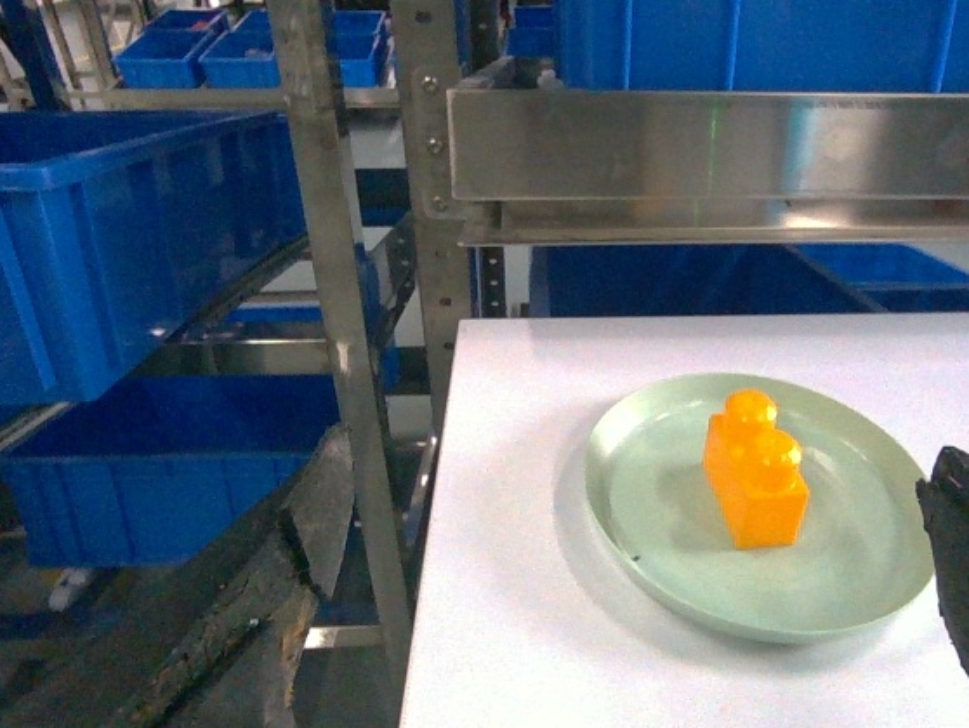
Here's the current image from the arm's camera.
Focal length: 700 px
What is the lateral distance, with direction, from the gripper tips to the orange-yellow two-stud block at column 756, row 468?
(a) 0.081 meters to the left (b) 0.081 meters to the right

(b) 0.081 meters to the right

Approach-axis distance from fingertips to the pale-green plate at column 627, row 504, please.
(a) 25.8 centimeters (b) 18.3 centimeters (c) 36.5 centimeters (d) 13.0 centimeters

(b) 18.3 centimeters

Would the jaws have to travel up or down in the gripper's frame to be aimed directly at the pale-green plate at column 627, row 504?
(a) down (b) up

(a) down

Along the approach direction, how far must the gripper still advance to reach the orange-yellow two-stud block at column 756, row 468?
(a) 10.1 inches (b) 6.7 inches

(b) 6.7 inches

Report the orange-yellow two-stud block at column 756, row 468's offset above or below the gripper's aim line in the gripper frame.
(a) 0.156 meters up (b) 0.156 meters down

(b) 0.156 meters down

